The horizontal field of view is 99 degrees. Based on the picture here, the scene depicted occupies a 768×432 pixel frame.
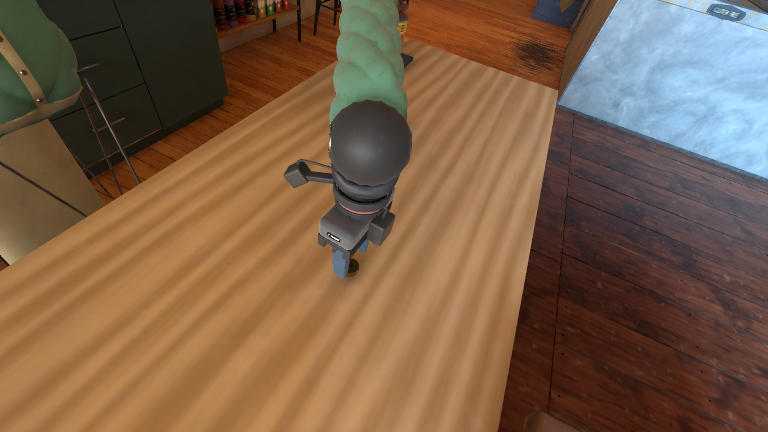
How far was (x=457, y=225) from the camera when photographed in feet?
2.097

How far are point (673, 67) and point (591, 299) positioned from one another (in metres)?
2.132

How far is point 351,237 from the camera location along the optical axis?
0.373m

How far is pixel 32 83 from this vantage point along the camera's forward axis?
586mm

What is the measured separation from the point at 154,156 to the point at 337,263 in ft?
6.040

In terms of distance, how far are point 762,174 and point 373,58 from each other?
3899 mm

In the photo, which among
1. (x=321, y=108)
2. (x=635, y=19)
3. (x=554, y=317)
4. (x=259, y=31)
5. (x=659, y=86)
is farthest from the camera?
(x=259, y=31)

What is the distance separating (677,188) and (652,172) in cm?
19.4

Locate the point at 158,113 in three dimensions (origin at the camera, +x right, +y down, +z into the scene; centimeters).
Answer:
(-119.8, -54.5, 175.0)

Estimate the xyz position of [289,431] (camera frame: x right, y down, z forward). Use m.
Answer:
(-0.109, 0.248, 0.378)

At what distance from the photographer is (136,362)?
39.9cm

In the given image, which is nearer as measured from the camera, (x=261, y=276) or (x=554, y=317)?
(x=261, y=276)

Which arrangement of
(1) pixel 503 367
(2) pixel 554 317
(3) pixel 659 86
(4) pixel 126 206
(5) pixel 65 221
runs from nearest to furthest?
(1) pixel 503 367 → (4) pixel 126 206 → (5) pixel 65 221 → (2) pixel 554 317 → (3) pixel 659 86

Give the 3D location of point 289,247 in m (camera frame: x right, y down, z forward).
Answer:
(-0.156, 0.052, 0.544)

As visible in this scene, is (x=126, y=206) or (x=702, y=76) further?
(x=702, y=76)

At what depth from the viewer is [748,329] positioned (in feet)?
5.472

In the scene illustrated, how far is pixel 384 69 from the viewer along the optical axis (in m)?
0.356

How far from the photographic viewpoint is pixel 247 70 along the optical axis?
2.576 meters

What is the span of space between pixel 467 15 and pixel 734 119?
3.192 metres

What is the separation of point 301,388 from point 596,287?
1.757 meters

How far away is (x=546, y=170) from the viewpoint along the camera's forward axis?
232.1cm

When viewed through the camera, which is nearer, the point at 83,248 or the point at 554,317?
the point at 83,248

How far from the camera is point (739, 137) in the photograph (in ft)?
8.568
